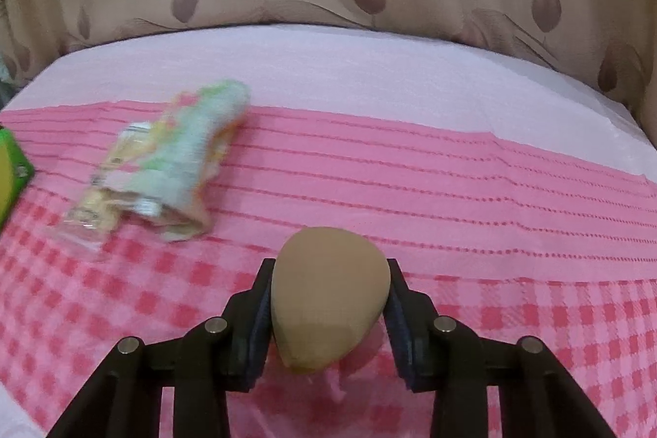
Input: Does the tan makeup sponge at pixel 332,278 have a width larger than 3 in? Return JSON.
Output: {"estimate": false}
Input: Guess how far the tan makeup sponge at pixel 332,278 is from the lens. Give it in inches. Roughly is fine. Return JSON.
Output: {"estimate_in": 4}
